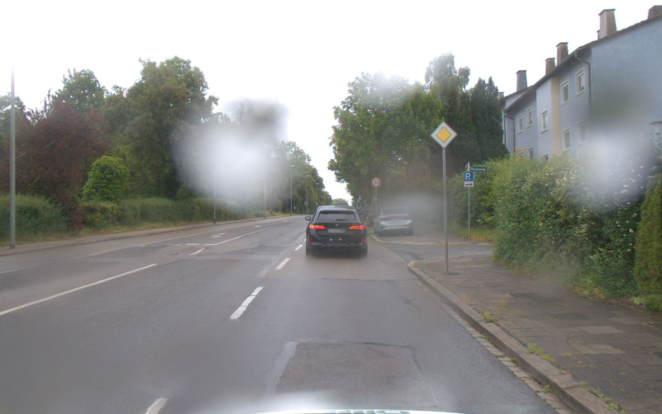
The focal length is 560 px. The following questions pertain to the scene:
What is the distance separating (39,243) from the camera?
22558 millimetres

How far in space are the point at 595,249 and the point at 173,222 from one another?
39678 mm

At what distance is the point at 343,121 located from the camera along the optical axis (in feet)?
111

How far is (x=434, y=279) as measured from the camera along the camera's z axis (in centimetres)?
1072

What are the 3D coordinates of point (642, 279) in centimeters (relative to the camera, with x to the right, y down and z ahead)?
(433, 102, 788)

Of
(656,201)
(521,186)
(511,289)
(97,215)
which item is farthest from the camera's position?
(97,215)

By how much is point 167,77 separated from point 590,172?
4209 centimetres

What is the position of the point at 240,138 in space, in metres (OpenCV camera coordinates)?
(-12.59, -8.13, 73.36)

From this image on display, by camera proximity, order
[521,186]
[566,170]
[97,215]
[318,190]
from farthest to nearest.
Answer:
[97,215] > [318,190] > [521,186] > [566,170]

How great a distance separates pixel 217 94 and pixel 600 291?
1963 inches

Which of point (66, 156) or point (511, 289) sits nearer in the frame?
point (511, 289)

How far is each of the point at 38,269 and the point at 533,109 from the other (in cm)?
3510

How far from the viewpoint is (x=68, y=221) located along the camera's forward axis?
2831 cm

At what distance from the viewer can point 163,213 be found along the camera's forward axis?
43745 millimetres

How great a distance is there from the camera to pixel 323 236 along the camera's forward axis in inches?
627

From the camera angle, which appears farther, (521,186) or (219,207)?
(219,207)

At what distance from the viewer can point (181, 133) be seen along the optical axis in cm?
4573

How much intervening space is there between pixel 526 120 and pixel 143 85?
104 feet

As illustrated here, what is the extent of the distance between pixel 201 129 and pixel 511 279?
1820 inches

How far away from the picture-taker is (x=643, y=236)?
7828 mm

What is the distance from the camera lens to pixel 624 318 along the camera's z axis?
677 centimetres

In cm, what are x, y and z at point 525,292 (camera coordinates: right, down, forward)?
(300, 134, 883)

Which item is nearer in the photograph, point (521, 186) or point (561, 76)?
point (521, 186)
